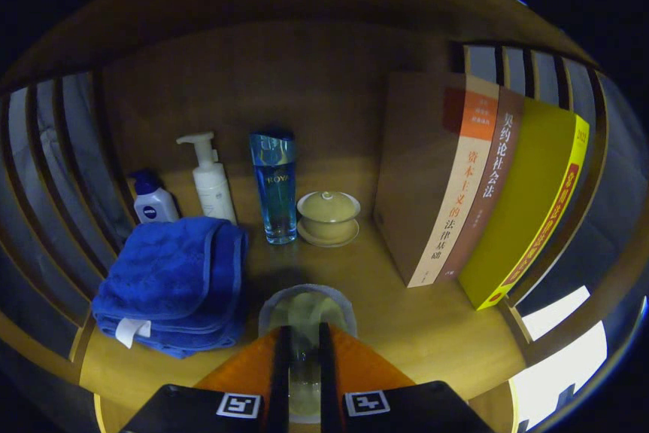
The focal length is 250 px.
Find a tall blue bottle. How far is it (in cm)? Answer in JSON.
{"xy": [272, 142], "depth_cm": 25.8}
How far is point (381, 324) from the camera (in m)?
0.247
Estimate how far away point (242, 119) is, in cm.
29.3
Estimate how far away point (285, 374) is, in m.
0.089
